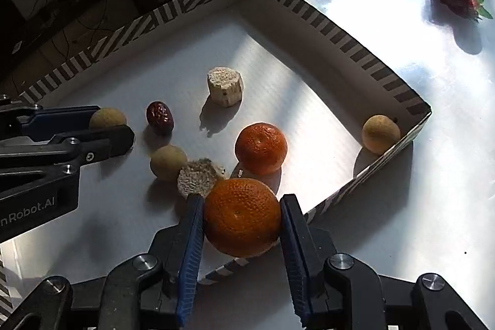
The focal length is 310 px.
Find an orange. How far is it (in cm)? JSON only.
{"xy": [240, 211], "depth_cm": 10.5}
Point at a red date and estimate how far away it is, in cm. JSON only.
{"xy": [159, 117], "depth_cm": 22.6}
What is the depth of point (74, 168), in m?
0.116
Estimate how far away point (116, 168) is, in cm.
22.6
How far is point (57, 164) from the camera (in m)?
0.115
